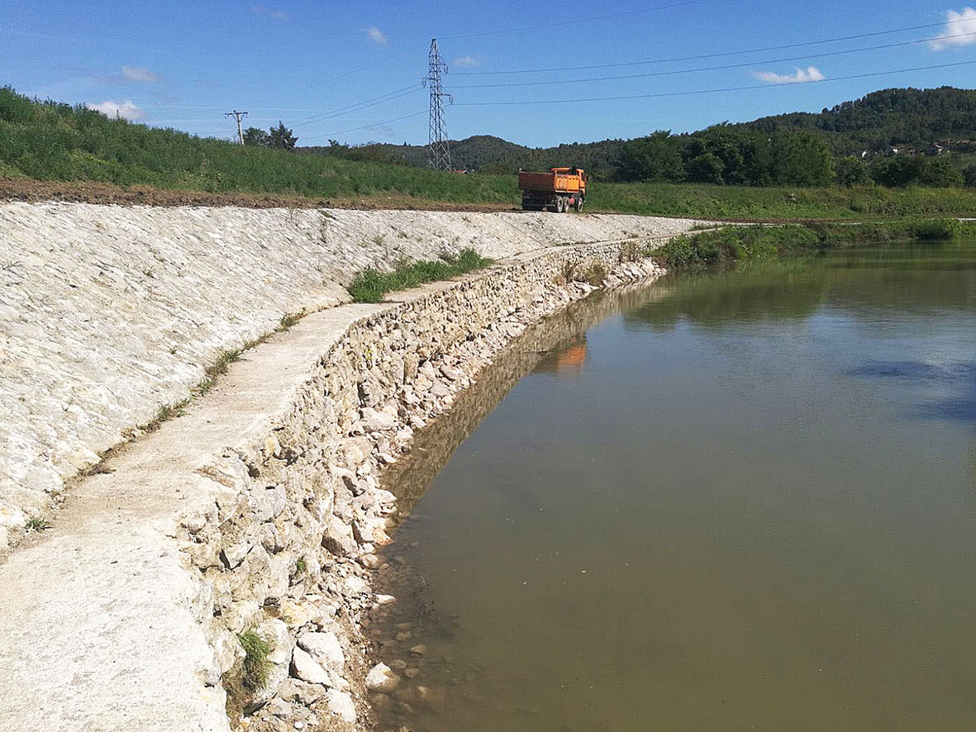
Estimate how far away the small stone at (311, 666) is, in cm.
514.8
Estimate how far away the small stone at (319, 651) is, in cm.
553.1
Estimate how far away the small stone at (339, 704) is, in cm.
509.0
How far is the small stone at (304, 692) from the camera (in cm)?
491.0
